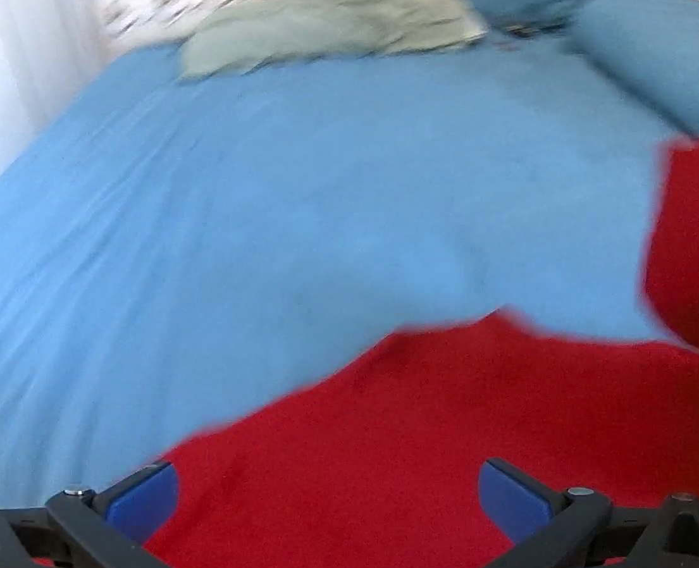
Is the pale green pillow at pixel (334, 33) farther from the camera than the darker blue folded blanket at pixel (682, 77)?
yes
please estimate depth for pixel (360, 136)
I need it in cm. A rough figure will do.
Approximately 60 cm.
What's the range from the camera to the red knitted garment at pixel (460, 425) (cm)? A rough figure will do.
27 cm, roughly.
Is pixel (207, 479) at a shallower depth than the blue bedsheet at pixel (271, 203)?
yes
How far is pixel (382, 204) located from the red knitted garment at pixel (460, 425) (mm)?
I'd say 258 mm.
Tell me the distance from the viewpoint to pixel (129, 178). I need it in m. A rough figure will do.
It's roughly 0.57 m from the lens.
